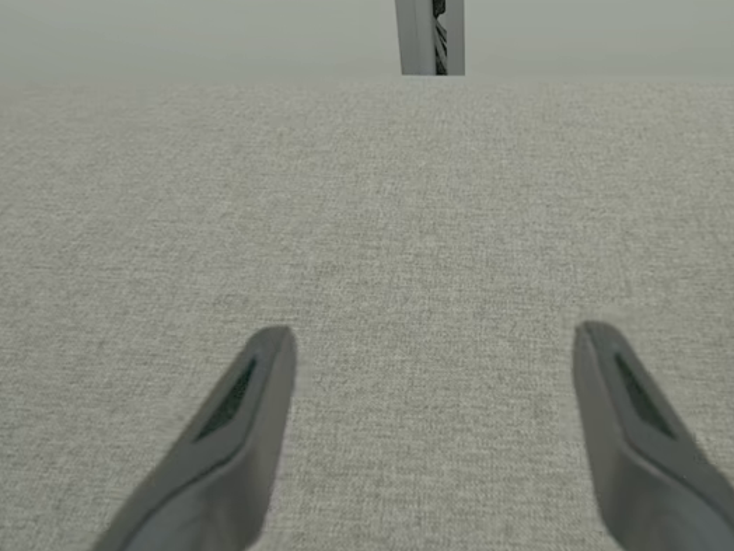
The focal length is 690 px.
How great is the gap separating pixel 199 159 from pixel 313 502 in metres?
0.20

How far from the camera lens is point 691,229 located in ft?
0.81

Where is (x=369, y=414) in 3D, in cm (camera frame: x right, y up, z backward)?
(0.1, -3.9, -19.5)

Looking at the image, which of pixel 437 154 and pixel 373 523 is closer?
pixel 373 523

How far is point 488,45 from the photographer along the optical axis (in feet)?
2.23

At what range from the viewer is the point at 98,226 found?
11.53 inches

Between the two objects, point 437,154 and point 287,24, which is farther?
point 287,24

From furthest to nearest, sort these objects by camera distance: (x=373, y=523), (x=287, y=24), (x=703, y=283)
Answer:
(x=287, y=24)
(x=703, y=283)
(x=373, y=523)

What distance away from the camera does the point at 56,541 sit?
17.7 cm

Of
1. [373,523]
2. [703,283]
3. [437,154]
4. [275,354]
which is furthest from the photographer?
[437,154]

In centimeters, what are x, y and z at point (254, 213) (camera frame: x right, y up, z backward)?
(-4.5, 2.5, -28.3)

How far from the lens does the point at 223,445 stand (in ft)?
0.28

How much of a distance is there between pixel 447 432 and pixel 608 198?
132 millimetres

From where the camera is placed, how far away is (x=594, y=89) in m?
0.37

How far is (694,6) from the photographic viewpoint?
61.2cm

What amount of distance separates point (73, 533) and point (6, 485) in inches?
1.09

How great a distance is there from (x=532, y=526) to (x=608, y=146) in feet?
0.64

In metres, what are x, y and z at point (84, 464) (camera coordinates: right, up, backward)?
(-0.076, -0.051, -0.194)

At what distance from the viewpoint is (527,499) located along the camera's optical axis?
0.555 ft

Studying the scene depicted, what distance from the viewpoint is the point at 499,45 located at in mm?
676

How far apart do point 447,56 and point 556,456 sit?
58.7 cm

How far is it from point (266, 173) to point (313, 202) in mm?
37

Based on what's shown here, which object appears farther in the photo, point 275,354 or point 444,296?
point 444,296
